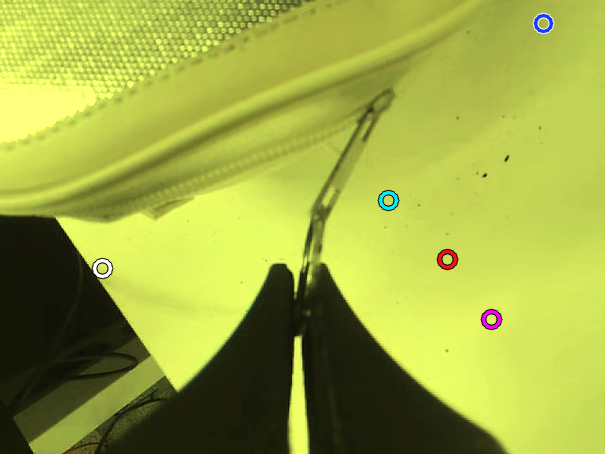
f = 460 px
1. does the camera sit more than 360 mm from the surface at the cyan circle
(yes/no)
No.
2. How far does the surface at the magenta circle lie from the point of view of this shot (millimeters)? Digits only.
222
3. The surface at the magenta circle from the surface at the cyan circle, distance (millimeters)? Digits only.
75
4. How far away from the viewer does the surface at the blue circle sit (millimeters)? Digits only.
195
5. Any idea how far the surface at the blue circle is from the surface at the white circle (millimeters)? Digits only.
235
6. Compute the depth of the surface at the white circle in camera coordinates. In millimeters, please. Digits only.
241
